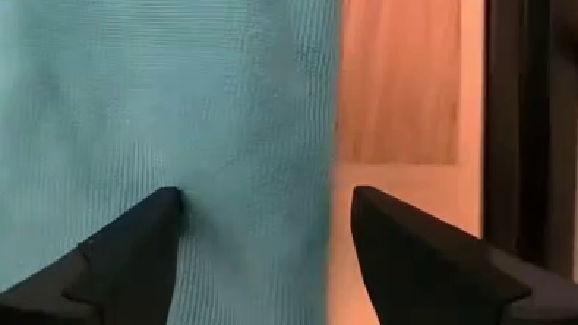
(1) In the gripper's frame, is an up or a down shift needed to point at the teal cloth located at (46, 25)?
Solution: up
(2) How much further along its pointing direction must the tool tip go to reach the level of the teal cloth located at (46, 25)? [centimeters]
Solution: 2.9
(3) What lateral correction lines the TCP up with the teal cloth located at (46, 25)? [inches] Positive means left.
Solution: 2.3
